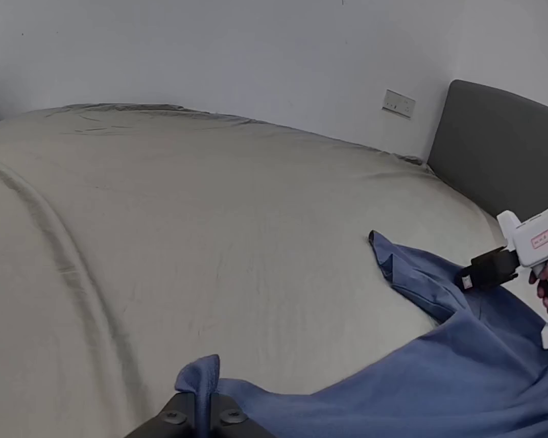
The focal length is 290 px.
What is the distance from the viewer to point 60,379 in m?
0.137

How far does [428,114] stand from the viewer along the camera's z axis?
1351 millimetres

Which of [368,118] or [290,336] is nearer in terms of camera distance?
[290,336]

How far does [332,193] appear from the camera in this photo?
0.603 metres

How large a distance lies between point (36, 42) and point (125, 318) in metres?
1.413

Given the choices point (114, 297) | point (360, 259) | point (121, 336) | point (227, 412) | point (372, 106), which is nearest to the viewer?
point (227, 412)

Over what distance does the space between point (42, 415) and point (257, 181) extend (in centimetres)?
49.2

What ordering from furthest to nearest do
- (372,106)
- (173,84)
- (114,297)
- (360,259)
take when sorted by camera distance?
(372,106) → (173,84) → (360,259) → (114,297)

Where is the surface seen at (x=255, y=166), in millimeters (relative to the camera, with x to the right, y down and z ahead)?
(-39, -117, 641)

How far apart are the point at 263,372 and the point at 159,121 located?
923mm

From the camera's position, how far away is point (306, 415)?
0.161 metres

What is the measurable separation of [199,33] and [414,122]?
107.5cm

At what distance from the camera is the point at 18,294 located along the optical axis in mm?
182

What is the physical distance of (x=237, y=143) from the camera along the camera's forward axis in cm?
79.4

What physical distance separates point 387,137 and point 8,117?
1847 millimetres

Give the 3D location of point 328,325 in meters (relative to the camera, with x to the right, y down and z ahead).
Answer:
(0.054, 0.098, 0.262)

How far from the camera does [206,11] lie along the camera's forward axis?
0.988m

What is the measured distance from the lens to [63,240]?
26.4 centimetres

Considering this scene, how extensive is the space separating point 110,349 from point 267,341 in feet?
0.416

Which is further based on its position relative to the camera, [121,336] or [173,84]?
[173,84]

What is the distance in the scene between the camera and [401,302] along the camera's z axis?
32.8cm

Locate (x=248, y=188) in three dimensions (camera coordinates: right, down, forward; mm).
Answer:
(-43, -53, 509)

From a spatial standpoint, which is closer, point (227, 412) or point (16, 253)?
point (227, 412)
